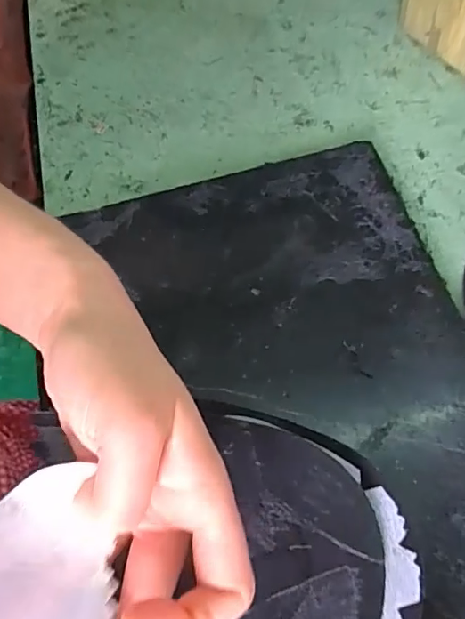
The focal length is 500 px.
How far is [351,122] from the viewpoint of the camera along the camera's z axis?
1.582 ft

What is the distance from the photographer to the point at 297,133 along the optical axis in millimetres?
479

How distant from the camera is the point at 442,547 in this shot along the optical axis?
28.1cm

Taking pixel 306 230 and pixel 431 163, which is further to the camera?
pixel 431 163

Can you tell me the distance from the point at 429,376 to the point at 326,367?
68mm

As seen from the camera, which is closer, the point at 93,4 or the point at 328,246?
the point at 328,246

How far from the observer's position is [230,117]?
0.49 m

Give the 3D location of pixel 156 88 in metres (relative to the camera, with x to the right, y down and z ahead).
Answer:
(-0.076, -0.225, 0.522)

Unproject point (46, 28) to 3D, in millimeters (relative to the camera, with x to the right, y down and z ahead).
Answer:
(-217, -332, 610)

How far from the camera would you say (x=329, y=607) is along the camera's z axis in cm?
22.1

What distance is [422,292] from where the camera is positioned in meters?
0.36

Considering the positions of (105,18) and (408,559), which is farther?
(105,18)

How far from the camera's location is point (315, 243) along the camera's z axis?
1.268 ft

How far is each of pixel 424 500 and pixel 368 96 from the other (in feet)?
1.25

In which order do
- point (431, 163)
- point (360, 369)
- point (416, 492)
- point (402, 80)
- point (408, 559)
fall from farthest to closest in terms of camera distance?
point (402, 80) → point (431, 163) → point (360, 369) → point (416, 492) → point (408, 559)

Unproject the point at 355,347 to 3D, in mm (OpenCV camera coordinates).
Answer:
(86, 26, 344)

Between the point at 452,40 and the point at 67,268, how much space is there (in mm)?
459

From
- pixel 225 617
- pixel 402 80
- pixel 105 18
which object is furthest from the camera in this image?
pixel 105 18

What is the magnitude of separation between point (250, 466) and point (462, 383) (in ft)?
0.54

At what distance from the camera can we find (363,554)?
22.7 cm

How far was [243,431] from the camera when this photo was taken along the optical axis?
0.25 m

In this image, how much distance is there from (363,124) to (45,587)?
453 mm

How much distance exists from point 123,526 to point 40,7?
663mm
